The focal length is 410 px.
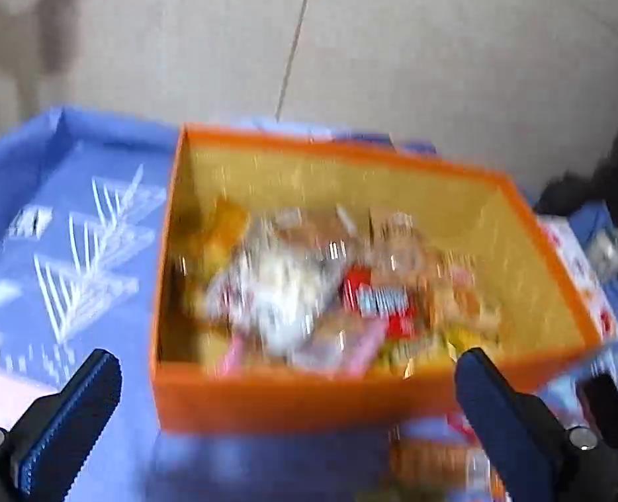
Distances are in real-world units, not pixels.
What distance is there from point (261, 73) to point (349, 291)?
0.276 metres

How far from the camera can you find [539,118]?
0.487m

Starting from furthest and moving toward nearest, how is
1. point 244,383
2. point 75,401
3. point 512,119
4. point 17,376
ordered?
point 512,119
point 17,376
point 244,383
point 75,401

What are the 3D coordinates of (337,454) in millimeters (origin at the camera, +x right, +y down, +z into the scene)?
(23, 154, 282)

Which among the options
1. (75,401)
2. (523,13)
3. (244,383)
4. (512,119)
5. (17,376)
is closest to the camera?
(75,401)

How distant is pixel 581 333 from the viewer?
0.943ft

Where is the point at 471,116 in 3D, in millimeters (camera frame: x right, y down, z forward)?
(217, -176, 488)

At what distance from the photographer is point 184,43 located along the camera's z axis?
16.00 inches

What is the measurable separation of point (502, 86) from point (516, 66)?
0.035 metres

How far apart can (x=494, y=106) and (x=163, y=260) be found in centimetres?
46.1

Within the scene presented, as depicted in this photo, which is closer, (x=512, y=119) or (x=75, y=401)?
(x=75, y=401)

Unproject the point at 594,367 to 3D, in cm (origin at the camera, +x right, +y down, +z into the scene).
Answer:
(35.3, 14.4, 39.6)

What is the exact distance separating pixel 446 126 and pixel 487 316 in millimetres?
268

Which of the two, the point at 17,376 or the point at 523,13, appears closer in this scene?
the point at 17,376

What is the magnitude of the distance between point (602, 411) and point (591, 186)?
0.301 meters

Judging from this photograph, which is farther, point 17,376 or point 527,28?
point 527,28

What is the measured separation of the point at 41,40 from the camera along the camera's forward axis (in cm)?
37.4

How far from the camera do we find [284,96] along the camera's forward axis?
1.533ft

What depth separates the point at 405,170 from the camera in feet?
1.257

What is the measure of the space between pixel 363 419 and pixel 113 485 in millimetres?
183

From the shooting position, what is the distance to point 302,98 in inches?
18.50

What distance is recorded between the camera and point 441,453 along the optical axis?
27.9cm

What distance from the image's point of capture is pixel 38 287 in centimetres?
30.3
